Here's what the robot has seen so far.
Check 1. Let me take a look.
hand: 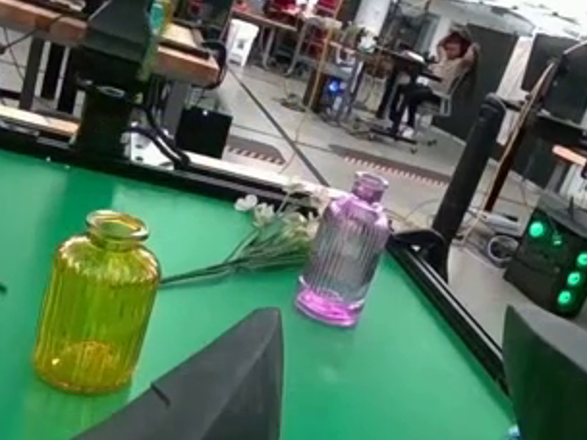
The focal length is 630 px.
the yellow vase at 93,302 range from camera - 13.7 inches
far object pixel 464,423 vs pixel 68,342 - Pixel 464,423
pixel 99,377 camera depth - 14.1 inches
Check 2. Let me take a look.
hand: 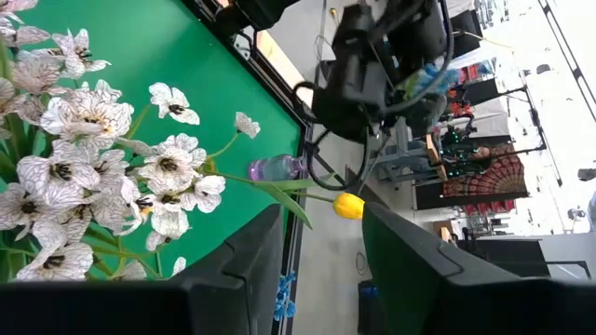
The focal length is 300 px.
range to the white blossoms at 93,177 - 5.7 inches
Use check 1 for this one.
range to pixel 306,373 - 17.9 inches
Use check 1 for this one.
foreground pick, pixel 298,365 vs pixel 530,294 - Pixel 298,365
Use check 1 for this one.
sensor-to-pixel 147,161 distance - 30.7 inches
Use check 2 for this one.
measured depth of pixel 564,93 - 152.7 inches
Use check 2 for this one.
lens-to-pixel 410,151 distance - 144.0 inches
